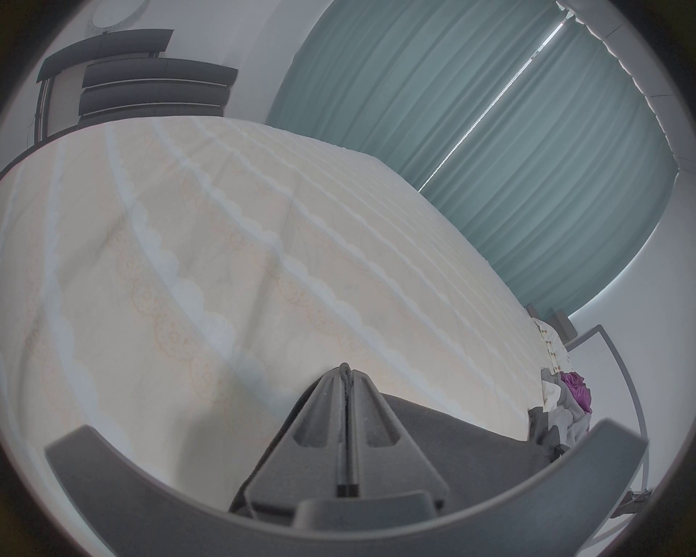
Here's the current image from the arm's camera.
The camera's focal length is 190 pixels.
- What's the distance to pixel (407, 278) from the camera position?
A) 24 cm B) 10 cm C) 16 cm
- A)
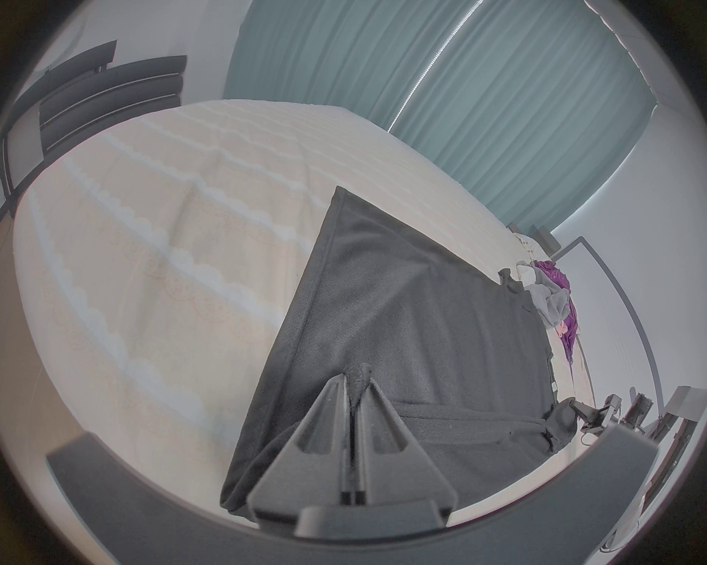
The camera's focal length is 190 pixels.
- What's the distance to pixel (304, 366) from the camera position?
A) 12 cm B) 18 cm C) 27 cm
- A)
